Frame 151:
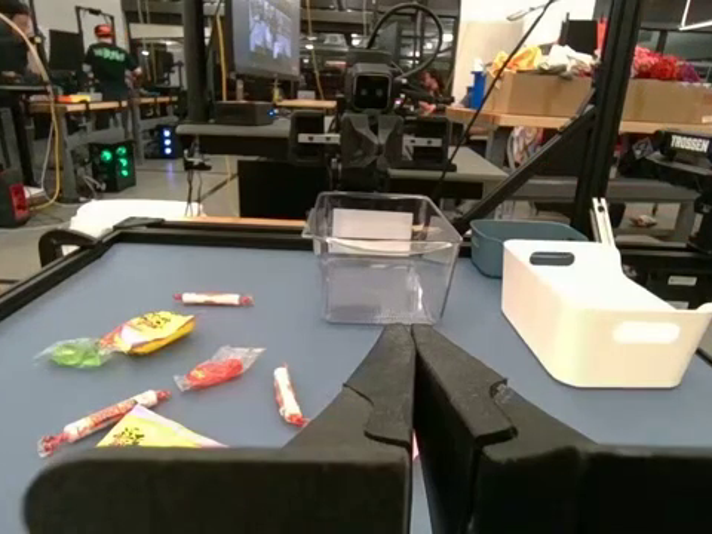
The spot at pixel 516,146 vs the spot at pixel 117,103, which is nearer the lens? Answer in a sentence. Looking at the spot at pixel 516,146 and the spot at pixel 117,103, what sits nearer the lens is the spot at pixel 516,146.
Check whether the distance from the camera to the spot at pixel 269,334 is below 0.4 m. No
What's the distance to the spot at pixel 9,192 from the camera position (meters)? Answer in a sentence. By my estimate, the spot at pixel 9,192 is 3.52 m from the camera.
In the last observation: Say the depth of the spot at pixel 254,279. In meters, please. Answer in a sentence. Along the camera's viewing axis, the spot at pixel 254,279 is 0.63 m out.
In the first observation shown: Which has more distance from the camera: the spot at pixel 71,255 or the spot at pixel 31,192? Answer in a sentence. Of the two, the spot at pixel 31,192 and the spot at pixel 71,255, the farther is the spot at pixel 31,192.
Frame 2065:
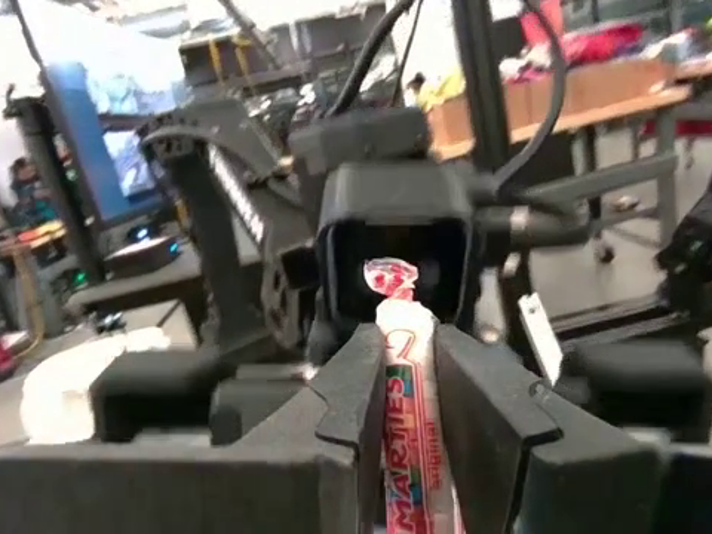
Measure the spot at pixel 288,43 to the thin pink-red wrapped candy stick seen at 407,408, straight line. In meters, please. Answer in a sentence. A straight line from the spot at pixel 288,43 to the thin pink-red wrapped candy stick seen at 407,408 would be 5.10 m long.
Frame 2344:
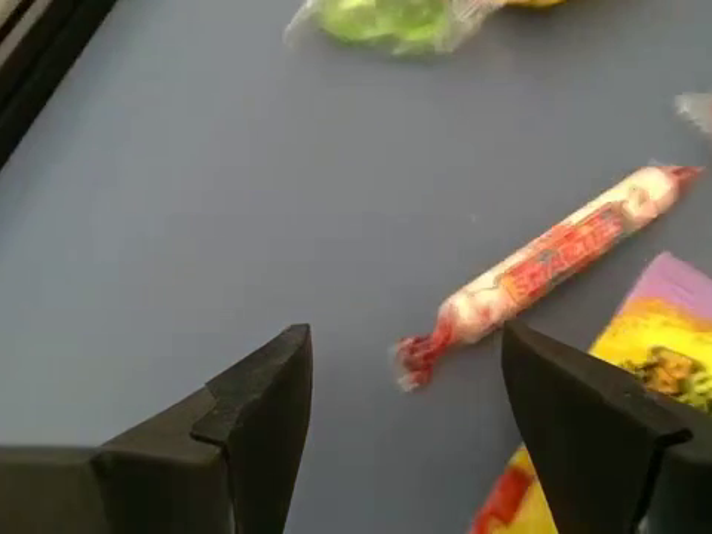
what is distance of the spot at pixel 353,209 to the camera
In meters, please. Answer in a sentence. In this image, the depth of the spot at pixel 353,209 is roughly 0.14 m.
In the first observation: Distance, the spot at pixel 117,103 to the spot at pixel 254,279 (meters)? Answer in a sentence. The distance from the spot at pixel 117,103 to the spot at pixel 254,279 is 5.03 m.
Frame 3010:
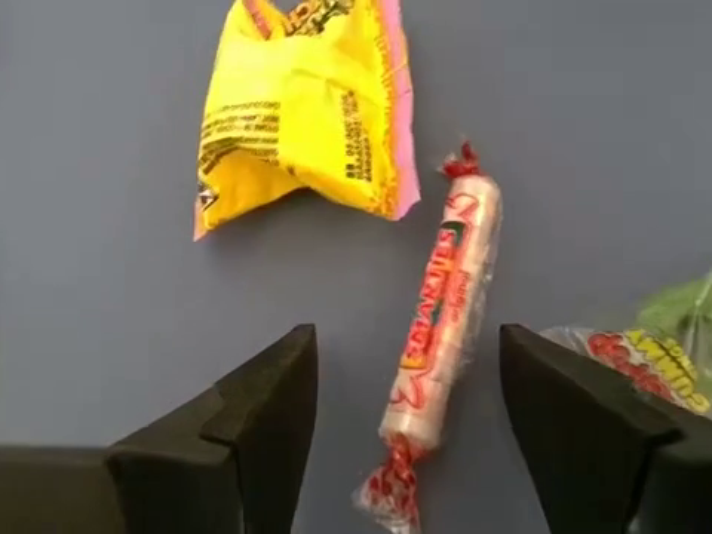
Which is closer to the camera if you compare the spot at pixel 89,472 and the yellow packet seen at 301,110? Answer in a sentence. Depth-wise, of the spot at pixel 89,472 and the yellow packet seen at 301,110, the nearer is the spot at pixel 89,472.
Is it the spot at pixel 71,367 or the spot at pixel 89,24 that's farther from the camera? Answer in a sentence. Between the spot at pixel 71,367 and the spot at pixel 89,24, the object deeper in the scene is the spot at pixel 89,24.
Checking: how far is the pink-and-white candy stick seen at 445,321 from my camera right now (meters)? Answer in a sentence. The camera depth at the pink-and-white candy stick seen at 445,321 is 0.10 m.
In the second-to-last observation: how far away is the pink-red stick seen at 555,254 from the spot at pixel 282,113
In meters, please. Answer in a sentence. Between the spot at pixel 282,113 and the pink-red stick seen at 555,254, the distance is 0.10 m.
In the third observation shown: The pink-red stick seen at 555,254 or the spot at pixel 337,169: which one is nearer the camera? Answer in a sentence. Depth-wise, of the pink-red stick seen at 555,254 and the spot at pixel 337,169, the nearer is the pink-red stick seen at 555,254.
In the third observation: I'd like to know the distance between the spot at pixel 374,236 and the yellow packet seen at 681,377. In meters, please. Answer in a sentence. The distance separating the spot at pixel 374,236 and the yellow packet seen at 681,377 is roughly 0.08 m.
